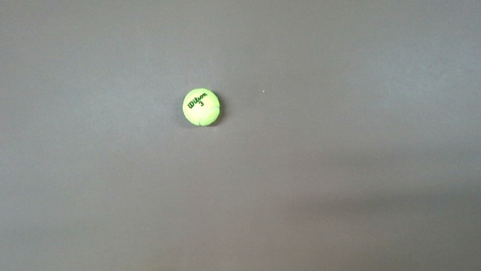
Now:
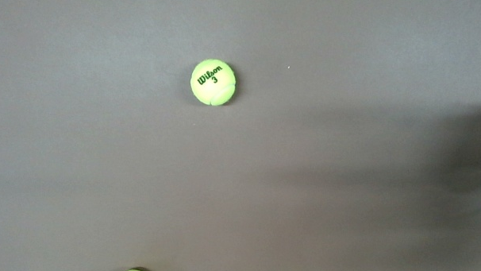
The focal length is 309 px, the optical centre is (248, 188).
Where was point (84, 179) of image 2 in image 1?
[96, 197]
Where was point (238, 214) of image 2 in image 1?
[231, 220]
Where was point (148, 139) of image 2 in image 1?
[150, 159]
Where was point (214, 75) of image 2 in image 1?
[201, 100]
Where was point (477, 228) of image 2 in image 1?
[448, 220]
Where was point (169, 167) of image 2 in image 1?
[168, 182]
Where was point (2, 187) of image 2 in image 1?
[27, 209]
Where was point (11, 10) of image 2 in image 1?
[41, 64]
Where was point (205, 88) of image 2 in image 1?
[194, 111]
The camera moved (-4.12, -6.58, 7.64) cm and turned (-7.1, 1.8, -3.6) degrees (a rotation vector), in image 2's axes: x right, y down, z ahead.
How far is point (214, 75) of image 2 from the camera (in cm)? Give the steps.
Same point in image 1: (201, 100)
Lens distortion: small
Without the rotation = (201, 100) rotated by (7.1, -1.8, 3.6) degrees = (196, 53)
Shift in y = 53 − 75 = -22 px
Pixels from centre = 53 − 188 = -135 px
Depth = (focal length × move down − pixels from centre × move ahead) ÷ shift = (309 × (-6.58) − (-135) × 7.64) ÷ (-22) = (-2033.22 − (-1031.4)) ÷ (-22) = -1001.82 ÷ (-22) = 45.5 cm
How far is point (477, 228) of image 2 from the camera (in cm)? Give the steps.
Same point in image 1: (448, 220)
Lens distortion: small
Without the rotation = (448, 220) rotated by (7.1, -1.8, 3.6) degrees = (432, 193)
Shift in x = 432 − 477 = -45 px
Pixels from centre = 432 − 248 = 184 px
Depth = (focal length × move right − pixels from centre × move ahead) ÷ shift = (309 × (-4.12) − 184 × 7.64) ÷ (-45) = (-1273.08 − 1405.76) ÷ (-45) = -2678.84 ÷ (-45) = 59.5 cm
